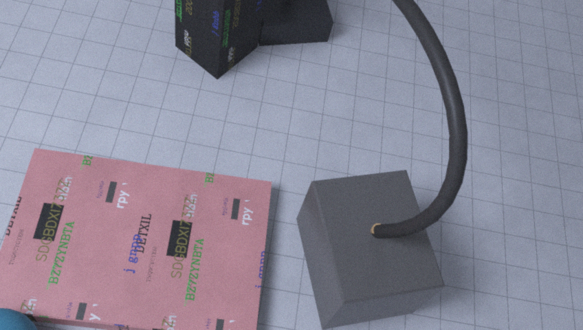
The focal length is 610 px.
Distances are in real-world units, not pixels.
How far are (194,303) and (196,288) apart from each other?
0.047ft

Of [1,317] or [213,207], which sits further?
[213,207]

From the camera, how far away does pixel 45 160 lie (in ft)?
1.986

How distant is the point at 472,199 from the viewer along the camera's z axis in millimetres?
689

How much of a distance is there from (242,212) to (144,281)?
0.117 m

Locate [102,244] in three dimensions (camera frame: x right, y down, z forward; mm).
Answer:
(-179, 75, 573)

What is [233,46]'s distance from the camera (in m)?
0.687

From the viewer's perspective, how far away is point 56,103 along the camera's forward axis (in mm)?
663

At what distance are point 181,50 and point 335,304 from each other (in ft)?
1.193

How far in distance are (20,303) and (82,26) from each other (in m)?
0.340

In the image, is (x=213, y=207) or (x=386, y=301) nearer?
(x=386, y=301)

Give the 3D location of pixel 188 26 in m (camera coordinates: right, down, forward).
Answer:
(-0.115, -0.154, 0.675)

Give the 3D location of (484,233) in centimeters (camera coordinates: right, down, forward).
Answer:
(21.3, 7.6, 66.9)

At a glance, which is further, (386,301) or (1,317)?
(386,301)

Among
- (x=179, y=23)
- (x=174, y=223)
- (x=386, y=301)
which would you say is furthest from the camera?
(x=179, y=23)

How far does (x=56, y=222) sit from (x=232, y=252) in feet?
0.554

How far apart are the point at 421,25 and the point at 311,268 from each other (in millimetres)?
268

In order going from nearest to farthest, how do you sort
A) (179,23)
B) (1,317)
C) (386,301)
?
(1,317)
(386,301)
(179,23)

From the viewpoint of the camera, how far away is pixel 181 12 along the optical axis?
0.666m

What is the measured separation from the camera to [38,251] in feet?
1.838

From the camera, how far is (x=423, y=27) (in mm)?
442

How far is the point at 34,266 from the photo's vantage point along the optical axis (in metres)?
0.553

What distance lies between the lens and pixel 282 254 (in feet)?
2.034
